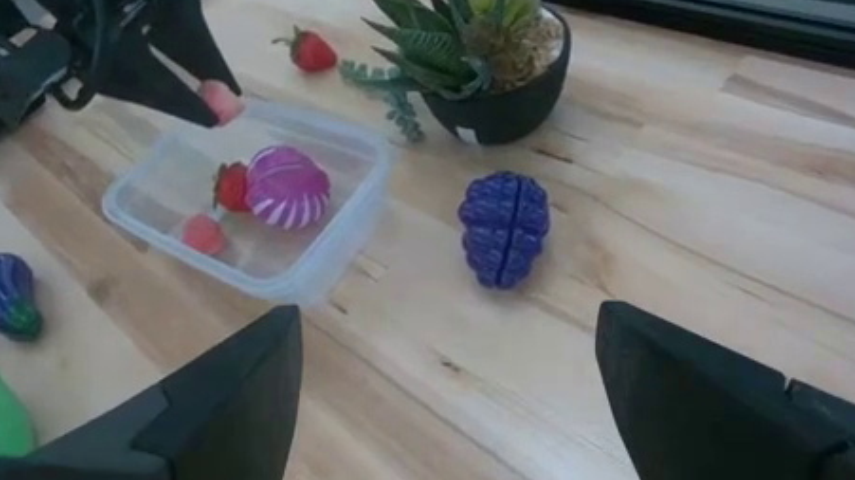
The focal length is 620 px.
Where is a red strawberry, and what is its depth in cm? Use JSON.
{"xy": [311, 54], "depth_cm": 50.7}
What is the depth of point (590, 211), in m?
0.360
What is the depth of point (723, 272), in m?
0.315
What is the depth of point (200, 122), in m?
0.386
